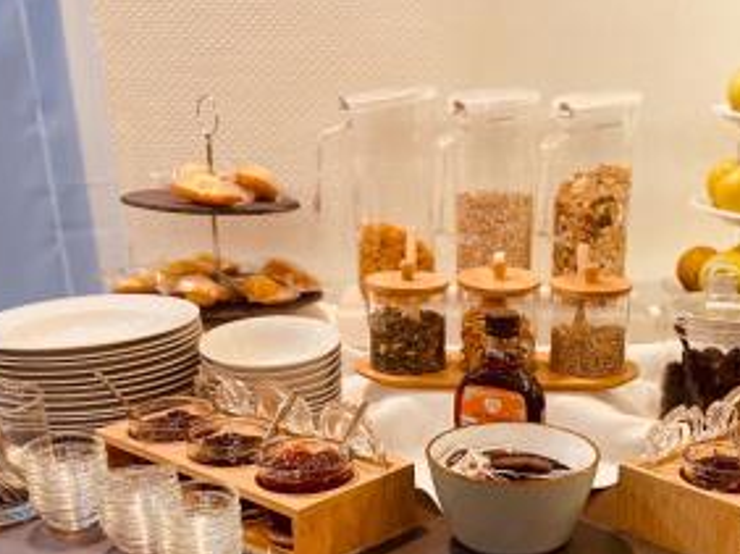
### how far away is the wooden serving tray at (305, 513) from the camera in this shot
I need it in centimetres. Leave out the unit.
135

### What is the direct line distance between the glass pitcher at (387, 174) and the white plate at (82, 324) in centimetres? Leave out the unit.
46

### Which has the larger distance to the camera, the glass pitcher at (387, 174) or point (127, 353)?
glass pitcher at (387, 174)

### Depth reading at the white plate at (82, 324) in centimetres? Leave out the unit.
169

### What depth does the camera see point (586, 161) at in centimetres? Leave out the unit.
186

